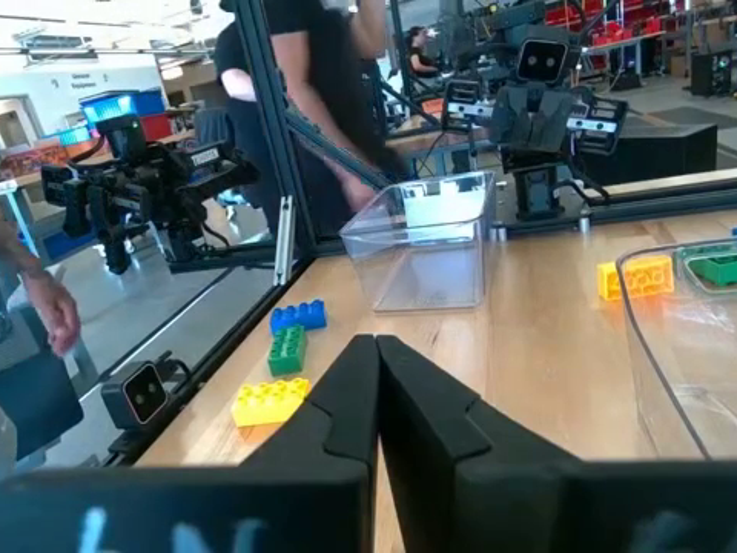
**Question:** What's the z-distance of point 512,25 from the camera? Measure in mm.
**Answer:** 569 mm

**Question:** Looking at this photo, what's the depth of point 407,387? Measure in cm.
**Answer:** 7.9 cm

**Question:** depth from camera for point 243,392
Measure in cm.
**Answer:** 41.9 cm

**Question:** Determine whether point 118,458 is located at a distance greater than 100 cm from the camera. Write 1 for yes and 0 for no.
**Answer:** 0

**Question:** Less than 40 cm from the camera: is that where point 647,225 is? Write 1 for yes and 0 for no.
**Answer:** 0

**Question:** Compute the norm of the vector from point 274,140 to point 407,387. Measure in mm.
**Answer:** 726 mm

